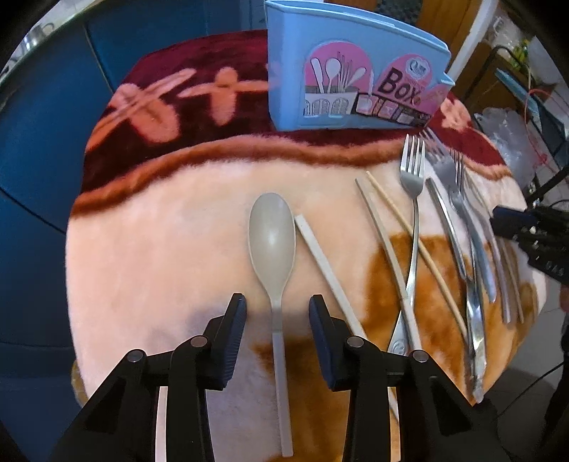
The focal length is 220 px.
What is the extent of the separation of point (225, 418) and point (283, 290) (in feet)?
0.297

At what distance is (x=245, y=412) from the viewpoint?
0.101 m

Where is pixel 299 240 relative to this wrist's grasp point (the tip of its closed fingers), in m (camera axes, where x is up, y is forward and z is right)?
(0.037, 0.004, 0.012)

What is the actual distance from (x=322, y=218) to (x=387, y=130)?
127mm

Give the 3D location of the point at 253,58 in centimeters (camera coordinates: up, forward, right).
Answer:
(24.3, 21.1, -3.5)

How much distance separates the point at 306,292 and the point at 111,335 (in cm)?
13.7

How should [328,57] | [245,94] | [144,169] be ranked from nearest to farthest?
1. [328,57]
2. [144,169]
3. [245,94]

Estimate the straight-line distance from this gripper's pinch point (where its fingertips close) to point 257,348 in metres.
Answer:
0.032

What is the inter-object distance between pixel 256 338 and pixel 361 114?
0.190 m

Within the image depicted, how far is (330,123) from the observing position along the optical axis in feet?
0.545

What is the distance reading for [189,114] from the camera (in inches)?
6.71

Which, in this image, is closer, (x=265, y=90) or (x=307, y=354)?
(x=307, y=354)

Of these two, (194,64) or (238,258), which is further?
(194,64)

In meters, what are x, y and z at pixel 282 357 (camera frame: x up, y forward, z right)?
(-0.062, 0.108, 0.002)

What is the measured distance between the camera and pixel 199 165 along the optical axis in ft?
0.486

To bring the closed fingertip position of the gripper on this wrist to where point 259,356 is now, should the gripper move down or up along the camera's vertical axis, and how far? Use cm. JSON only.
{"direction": "down", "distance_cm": 3.0}

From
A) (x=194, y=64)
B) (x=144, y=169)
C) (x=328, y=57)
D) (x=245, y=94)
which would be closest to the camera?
(x=328, y=57)

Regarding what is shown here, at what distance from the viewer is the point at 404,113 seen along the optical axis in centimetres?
16.2

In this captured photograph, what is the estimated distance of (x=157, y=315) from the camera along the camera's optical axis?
11.5 centimetres

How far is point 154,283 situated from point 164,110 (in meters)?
0.174

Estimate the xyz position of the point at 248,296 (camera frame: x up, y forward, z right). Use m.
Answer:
(-0.031, 0.123, -0.018)

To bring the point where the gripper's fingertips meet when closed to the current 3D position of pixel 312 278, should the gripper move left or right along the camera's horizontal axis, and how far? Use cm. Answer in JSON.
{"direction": "right", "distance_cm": 1.9}

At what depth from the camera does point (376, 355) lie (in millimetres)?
64

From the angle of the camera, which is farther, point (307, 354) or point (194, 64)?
point (194, 64)

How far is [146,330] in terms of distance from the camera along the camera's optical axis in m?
0.112

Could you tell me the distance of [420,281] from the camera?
0.424 ft

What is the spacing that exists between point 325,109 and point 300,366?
0.608 ft
